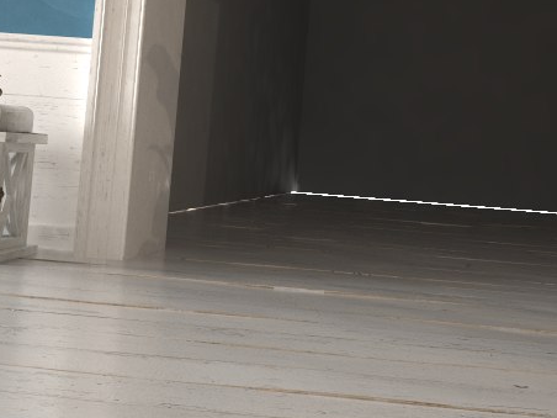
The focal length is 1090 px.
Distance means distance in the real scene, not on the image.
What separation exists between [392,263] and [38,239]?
3.58 ft

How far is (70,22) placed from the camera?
305 centimetres

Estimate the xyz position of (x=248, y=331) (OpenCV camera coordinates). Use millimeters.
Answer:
(-53, 218, 2008)

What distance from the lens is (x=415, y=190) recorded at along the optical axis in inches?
349

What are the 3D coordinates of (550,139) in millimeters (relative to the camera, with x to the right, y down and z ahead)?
(2196, -551, 8679)

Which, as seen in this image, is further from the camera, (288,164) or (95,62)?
(288,164)

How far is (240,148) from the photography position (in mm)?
6666

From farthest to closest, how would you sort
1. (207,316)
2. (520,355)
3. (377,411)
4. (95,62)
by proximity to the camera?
(95,62) → (207,316) → (520,355) → (377,411)

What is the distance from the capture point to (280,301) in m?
2.42

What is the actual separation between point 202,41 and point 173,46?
7.23 feet

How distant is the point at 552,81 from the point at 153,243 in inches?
238

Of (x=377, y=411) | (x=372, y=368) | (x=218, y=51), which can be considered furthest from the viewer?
(x=218, y=51)

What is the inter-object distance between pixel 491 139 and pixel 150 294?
6702 mm

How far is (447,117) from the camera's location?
881 cm

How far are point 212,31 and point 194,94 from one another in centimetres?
45

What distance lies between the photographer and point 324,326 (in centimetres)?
212

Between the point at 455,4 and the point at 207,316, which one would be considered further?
the point at 455,4

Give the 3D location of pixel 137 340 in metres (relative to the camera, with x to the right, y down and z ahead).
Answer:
(-0.23, 0.21, 1.84)

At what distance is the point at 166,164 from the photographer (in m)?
3.36

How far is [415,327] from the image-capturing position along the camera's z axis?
2193 millimetres

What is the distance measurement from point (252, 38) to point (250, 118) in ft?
1.70

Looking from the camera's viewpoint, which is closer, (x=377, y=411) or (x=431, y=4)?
(x=377, y=411)

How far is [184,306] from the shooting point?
2.25 metres
